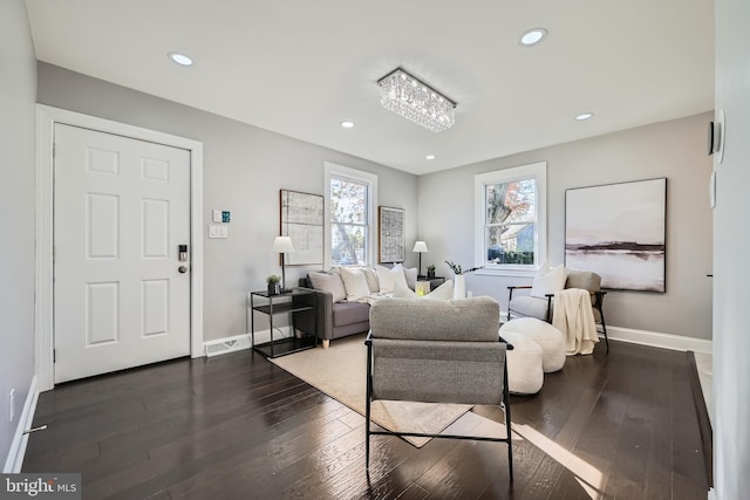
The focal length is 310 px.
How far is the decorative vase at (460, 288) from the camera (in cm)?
248.7
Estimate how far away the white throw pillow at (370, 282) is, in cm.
454.3
